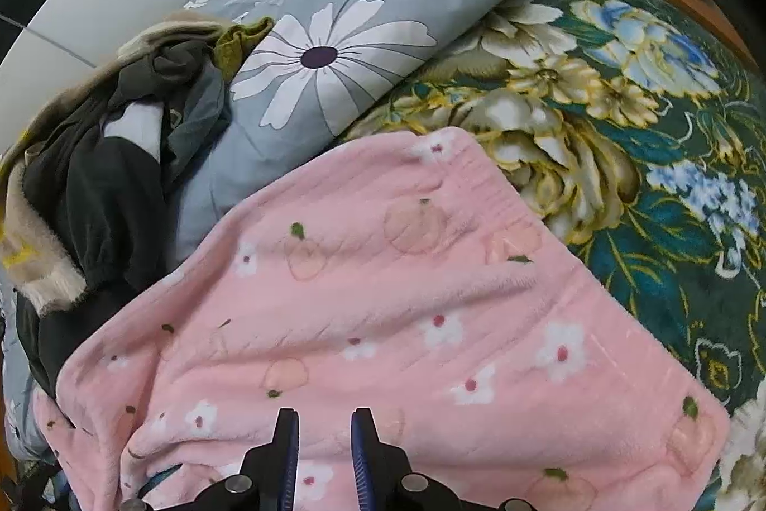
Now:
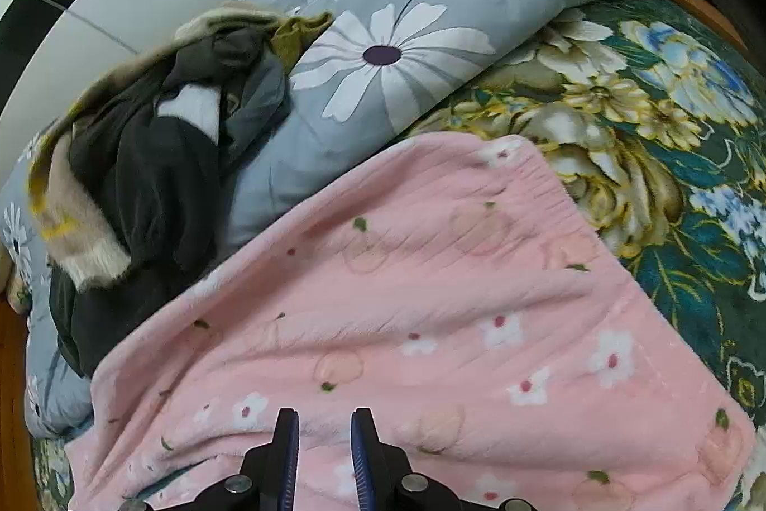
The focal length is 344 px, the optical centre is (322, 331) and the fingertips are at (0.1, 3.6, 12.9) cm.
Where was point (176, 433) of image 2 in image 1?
[140, 442]
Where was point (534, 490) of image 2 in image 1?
[484, 490]
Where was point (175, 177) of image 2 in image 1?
[120, 199]
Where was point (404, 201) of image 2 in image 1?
[341, 204]
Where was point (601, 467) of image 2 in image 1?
[557, 464]
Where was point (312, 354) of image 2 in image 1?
[260, 362]
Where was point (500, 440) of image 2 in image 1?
[444, 442]
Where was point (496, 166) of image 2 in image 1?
[430, 160]
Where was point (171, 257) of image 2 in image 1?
[122, 277]
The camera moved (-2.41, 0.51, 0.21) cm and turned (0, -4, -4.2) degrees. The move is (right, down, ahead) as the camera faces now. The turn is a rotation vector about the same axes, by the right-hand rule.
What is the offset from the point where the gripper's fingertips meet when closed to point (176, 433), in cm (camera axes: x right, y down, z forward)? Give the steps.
In image 1: (140, 442)
Lens distortion: too large to triangulate
Depth by eye: about 30.2 cm
Right of the camera: about -14.1 cm
Down from the camera: about 9.9 cm
From the fingertips = (right, down, depth) - fingertips = (-14.1, 9.9, 30.2) - (0.1, 3.6, 12.9) = (-14.2, 6.3, 17.3) cm
Between the fingers? no
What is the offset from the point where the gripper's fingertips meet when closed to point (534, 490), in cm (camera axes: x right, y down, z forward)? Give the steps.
In image 1: (484, 490)
Lens distortion: too large to triangulate
Depth by eye: about 15.1 cm
Right of the camera: about 12.0 cm
Down from the camera: about 9.0 cm
From the fingertips = (right, down, depth) - fingertips = (12.0, 9.0, 15.1) - (0.1, 3.6, 12.9) = (11.9, 5.4, 2.2) cm
Between the fingers? no
